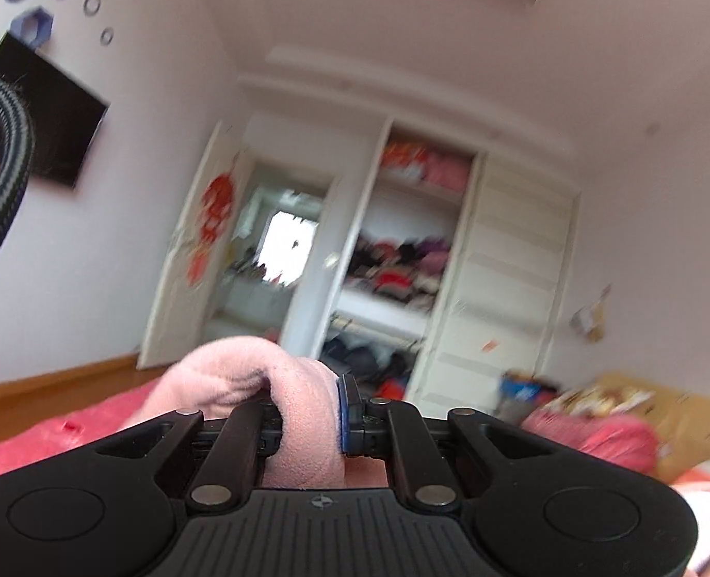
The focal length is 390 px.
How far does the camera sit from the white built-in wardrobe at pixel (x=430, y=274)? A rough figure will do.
2.9 m.
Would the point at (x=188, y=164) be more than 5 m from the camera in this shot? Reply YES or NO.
NO.
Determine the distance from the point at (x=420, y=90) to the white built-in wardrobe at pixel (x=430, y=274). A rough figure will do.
1.4 m.
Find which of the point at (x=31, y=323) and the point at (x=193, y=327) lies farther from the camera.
The point at (x=193, y=327).
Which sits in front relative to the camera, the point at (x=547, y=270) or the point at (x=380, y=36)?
The point at (x=380, y=36).
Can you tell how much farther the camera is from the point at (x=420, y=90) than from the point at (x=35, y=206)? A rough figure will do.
1.0 m.
